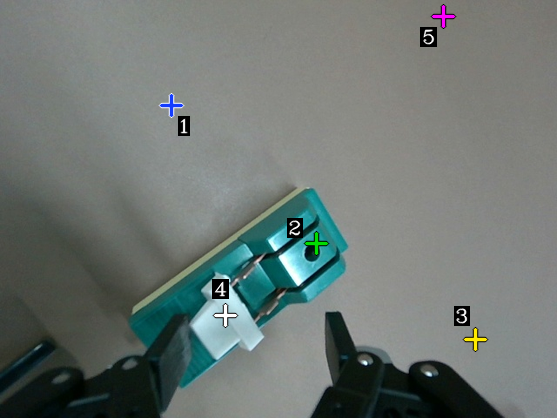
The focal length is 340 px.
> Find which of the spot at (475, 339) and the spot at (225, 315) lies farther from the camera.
The spot at (475, 339)
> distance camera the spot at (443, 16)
~258 mm
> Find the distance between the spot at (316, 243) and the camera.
~169 mm
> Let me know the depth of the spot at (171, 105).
~190 mm
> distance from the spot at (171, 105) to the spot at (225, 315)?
~119 mm
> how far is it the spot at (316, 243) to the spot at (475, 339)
~195 mm
